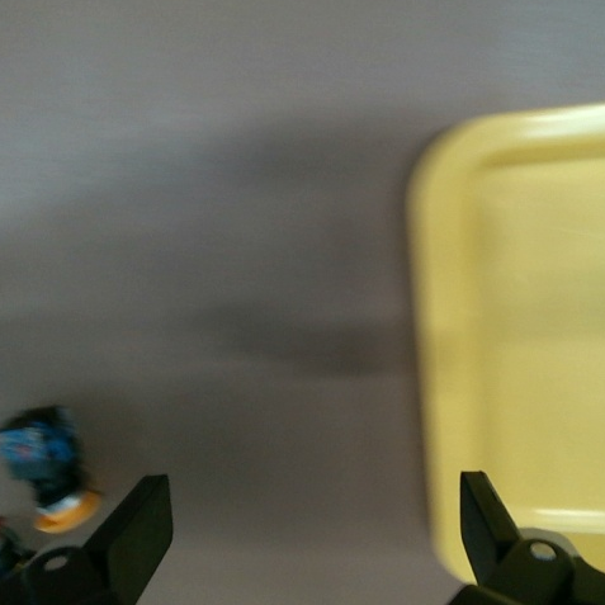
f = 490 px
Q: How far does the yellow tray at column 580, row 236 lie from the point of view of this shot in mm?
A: 236
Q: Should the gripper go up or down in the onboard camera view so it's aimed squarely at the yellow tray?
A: up
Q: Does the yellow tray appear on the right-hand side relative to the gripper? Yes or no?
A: yes
